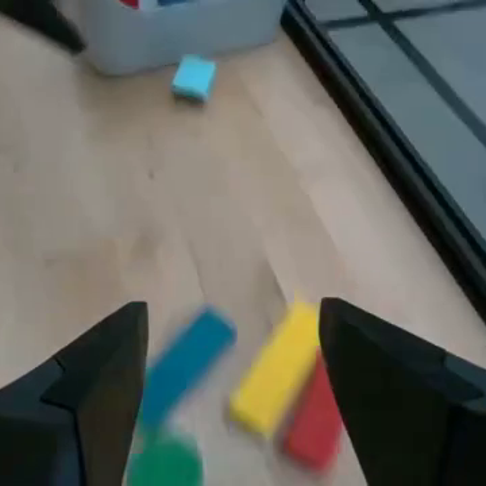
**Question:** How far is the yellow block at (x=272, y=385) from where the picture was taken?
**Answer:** Somewhere near 226 millimeters.

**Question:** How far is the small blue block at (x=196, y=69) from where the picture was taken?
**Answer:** Somewhere near 366 millimeters.

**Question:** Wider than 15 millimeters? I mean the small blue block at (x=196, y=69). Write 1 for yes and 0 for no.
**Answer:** 1

